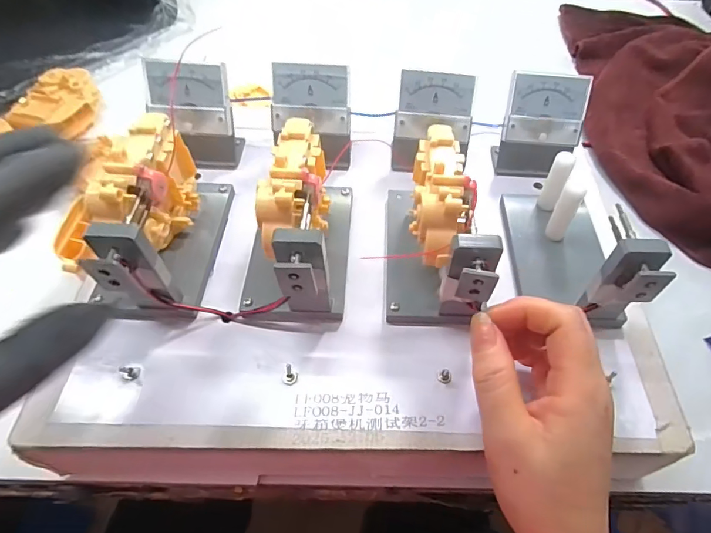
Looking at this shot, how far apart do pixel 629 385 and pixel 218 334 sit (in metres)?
0.272

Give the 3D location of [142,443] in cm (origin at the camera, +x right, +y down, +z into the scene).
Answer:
(-12.1, 10.2, 27.1)

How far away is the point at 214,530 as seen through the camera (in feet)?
1.669

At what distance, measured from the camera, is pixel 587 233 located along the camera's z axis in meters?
0.338

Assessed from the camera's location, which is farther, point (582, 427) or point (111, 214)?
point (111, 214)

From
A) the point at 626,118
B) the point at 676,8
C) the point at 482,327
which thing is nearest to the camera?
the point at 482,327

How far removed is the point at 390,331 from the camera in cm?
30.6

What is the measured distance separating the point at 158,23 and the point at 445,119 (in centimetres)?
47.9

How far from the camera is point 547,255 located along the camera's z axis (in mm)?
330

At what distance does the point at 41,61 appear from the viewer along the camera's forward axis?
57.0 centimetres

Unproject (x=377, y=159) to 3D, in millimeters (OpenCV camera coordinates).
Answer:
(21, -97, 409)

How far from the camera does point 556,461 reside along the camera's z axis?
0.664 feet

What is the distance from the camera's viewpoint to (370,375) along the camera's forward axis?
287 mm

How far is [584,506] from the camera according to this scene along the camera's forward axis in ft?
0.662

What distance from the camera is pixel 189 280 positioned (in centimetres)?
31.8

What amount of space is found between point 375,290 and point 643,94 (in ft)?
1.613

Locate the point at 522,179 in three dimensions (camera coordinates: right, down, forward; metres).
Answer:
(0.149, -0.077, 0.387)

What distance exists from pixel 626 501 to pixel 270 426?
10.54 inches

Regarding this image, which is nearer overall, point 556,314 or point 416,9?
point 556,314

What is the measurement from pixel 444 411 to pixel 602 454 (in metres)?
0.092

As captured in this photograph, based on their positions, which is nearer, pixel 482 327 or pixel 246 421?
pixel 482 327

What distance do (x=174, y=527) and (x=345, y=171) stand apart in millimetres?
413

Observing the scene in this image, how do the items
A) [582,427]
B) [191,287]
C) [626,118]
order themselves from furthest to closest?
[626,118] → [191,287] → [582,427]
